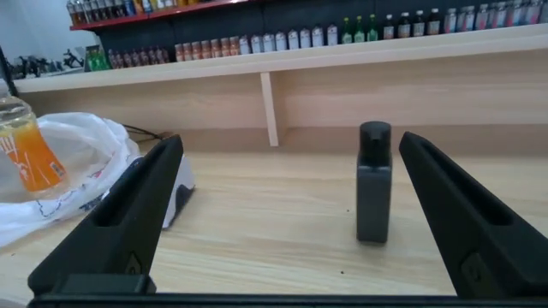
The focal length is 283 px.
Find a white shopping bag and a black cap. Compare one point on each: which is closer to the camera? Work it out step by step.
White shopping bag: pixel (86, 140), depth ≈ 60.2 cm
Black cap: pixel (375, 142), depth ≈ 27.9 cm
Compare the depths: 27.9 < 60.2
Answer: black cap
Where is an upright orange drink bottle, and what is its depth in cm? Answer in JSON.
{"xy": [25, 145], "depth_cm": 49.4}
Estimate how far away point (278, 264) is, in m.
0.329
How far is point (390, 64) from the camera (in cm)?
53.1
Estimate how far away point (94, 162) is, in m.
0.616
